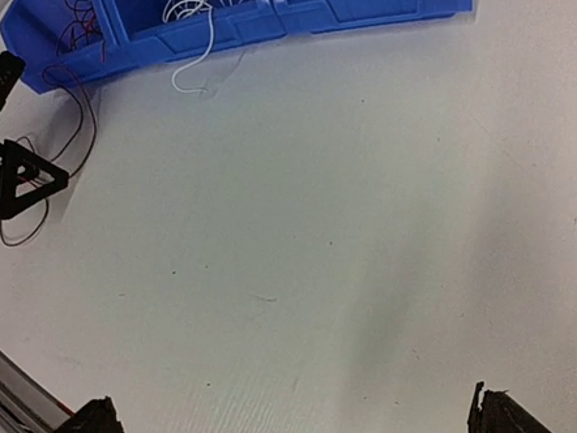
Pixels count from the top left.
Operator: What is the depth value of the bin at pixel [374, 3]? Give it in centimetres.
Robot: roughly 31.3 centimetres
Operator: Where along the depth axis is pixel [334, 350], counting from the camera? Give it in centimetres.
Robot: roughly 27.3 centimetres
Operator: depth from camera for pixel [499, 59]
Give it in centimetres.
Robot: roughly 30.7 centimetres
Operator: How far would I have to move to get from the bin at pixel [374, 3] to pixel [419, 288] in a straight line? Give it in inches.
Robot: roughly 8.4 inches
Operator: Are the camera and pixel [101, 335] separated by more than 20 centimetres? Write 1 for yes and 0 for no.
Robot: 1
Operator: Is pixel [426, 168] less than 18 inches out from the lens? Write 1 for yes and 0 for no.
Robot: 1
